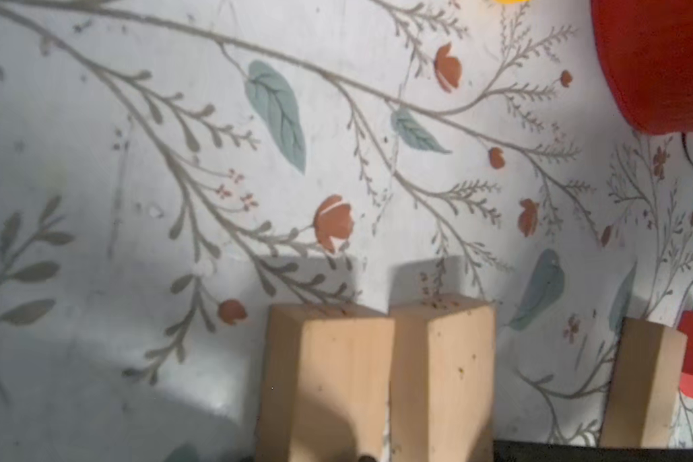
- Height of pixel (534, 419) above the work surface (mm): 0
